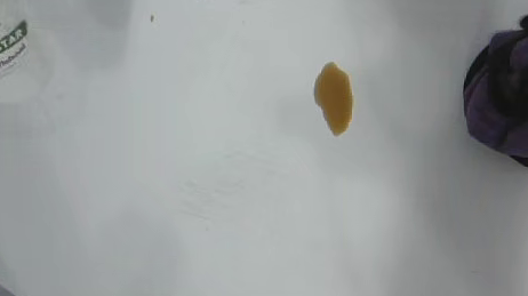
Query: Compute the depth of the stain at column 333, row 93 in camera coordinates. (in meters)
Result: 0.37 meters.
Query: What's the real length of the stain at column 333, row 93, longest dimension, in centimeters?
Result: 4 centimeters.
